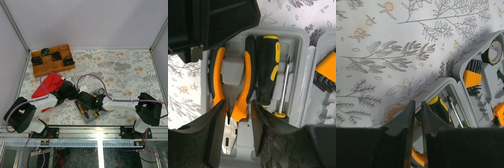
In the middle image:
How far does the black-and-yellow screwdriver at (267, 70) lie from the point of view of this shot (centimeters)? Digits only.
16
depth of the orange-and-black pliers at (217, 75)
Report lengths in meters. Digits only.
0.17
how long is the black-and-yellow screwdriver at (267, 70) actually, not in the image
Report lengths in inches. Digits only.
3
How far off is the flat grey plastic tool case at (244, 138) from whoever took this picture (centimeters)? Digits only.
19
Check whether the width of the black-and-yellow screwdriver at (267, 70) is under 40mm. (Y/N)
Y
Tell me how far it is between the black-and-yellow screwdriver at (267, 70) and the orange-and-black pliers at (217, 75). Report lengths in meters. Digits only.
0.06
